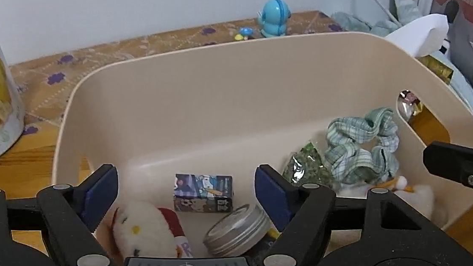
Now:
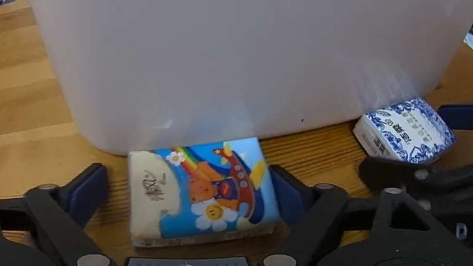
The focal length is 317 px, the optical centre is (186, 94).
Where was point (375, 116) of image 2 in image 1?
out of view
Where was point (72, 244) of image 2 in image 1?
on the gripper
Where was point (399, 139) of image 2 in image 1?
out of view
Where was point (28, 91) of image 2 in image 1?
hidden
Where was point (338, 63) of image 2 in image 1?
out of view
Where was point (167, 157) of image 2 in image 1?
out of view
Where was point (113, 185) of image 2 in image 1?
out of view
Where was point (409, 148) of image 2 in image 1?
out of view
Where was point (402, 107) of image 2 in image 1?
out of view
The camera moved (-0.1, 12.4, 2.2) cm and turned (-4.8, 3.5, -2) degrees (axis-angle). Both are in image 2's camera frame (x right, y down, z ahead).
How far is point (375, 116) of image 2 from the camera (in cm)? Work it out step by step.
Same point in image 1: out of view, so can't triangulate
Depth ~ 16.6 cm
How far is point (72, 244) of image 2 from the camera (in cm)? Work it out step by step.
Same point in image 1: it moves with the camera, so can't triangulate
Depth ~ 6.7 cm
